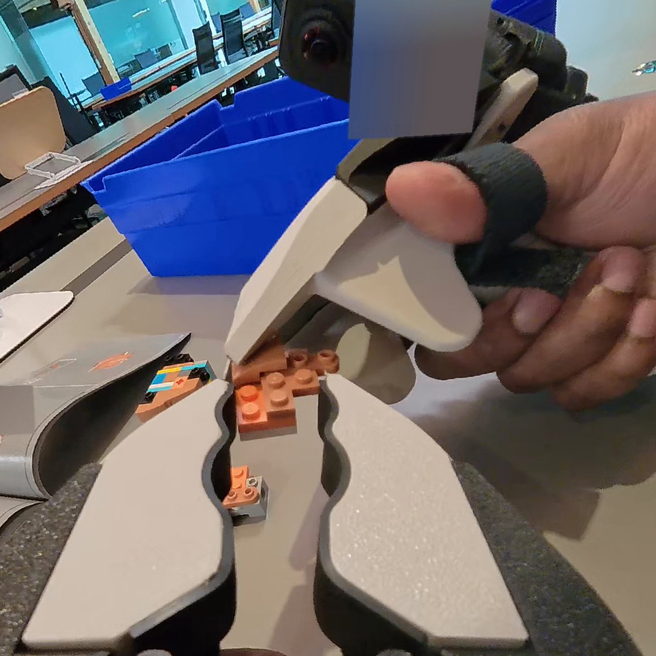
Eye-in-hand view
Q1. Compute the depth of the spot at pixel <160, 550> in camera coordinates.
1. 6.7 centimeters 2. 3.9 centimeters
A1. 1. 6.7 centimeters

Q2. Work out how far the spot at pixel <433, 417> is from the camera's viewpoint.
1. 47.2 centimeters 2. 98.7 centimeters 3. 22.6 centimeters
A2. 3. 22.6 centimeters

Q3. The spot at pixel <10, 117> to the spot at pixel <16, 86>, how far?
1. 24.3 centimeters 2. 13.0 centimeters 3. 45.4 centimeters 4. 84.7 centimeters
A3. 4. 84.7 centimeters

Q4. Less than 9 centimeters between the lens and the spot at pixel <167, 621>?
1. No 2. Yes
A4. 2. Yes

